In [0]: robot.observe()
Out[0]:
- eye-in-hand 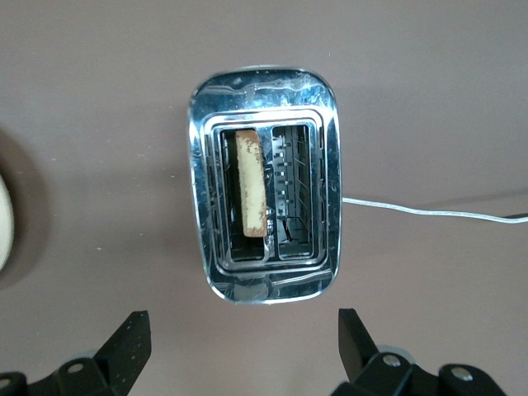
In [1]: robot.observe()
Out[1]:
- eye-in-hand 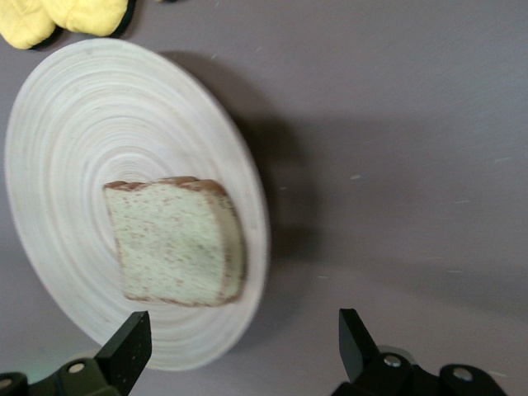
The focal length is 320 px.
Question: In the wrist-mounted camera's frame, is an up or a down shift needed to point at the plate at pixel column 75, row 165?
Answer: up

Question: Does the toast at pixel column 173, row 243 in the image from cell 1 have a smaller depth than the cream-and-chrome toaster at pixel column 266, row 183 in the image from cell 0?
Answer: yes

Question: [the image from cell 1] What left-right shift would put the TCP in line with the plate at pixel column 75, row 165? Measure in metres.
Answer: left 0.179

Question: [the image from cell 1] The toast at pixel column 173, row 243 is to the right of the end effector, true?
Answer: no

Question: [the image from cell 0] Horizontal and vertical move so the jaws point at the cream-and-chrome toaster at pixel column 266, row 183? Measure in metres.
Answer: right 0.013; up 0.057

